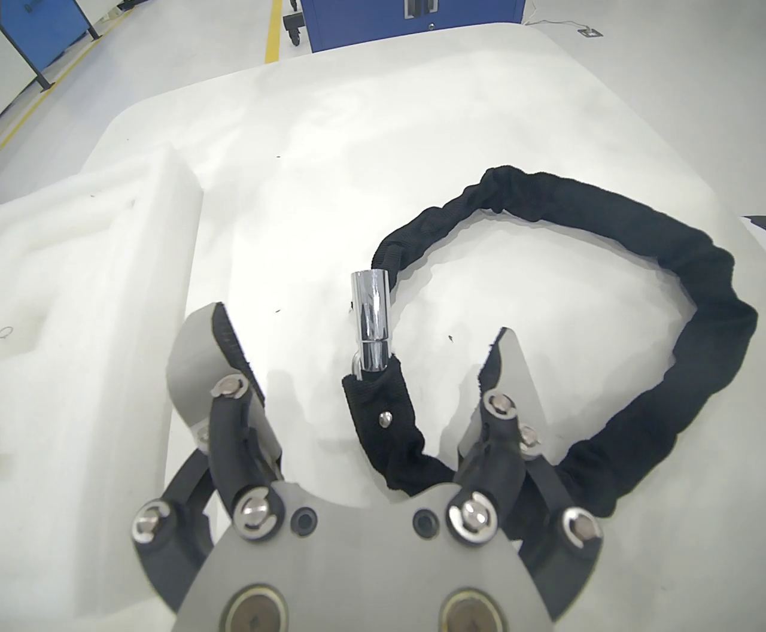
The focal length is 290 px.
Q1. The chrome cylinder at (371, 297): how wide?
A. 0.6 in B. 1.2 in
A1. A

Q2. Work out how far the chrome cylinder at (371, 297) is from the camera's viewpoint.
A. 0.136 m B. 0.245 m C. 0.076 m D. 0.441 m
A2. A

